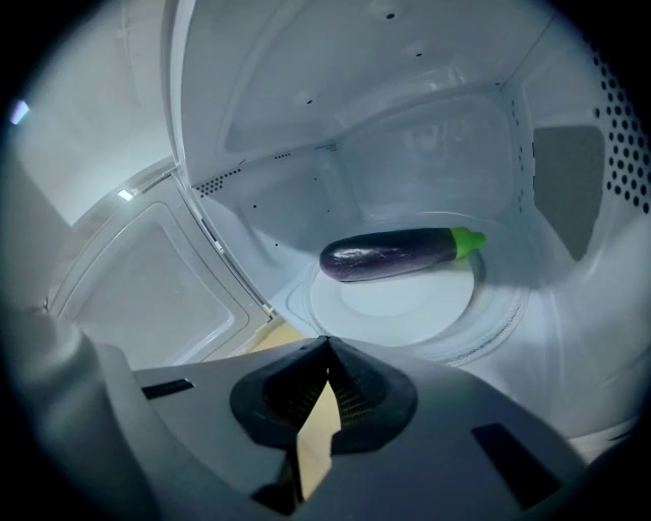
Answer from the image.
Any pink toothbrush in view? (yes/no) no
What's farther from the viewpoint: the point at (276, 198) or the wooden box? not in this picture
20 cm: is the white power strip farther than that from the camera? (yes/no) not found
